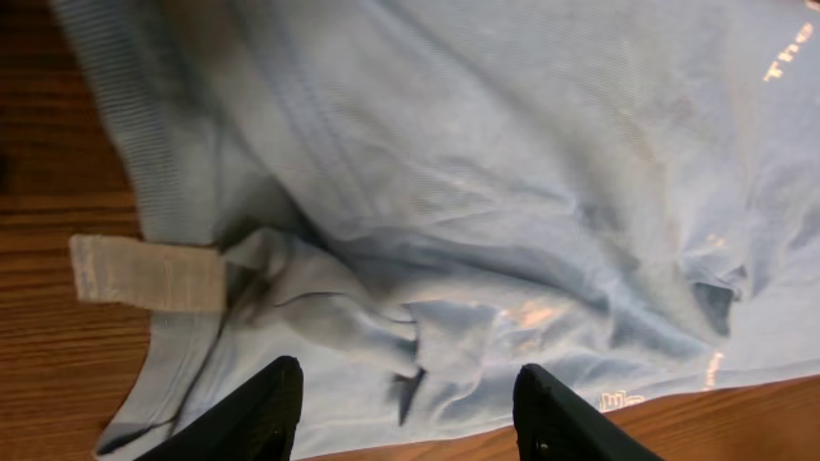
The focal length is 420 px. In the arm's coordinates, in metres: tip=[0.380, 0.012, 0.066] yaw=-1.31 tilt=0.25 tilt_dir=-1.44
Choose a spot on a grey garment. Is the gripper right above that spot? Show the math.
Grey garment: at (540, 159)
Where the gripper would land: (362, 230)
Error right in the image ~ 0.071 m
Error up in the image ~ 0.023 m
Image right, in the arm's axes = (cos(yaw), sin(yaw)) = (cos(-1.31), sin(-1.31)) = (0.258, -0.966)
Image up, in the arm's axes = (-sin(yaw), cos(yaw)) = (0.966, 0.258)
Move = error right * image right + error up * image up = 0.071 * (0.258, -0.966) + 0.023 * (0.966, 0.258) = (0.041, -0.063) m
Goal = tip + move = (0.380, 0.012) + (0.041, -0.063) = (0.421, -0.051) m
Distance to move = sqrt(0.041**2 + (-0.063)**2) = 0.075 m
Lined up (within 0.02 m)? 0.075 >= 0.02, so no
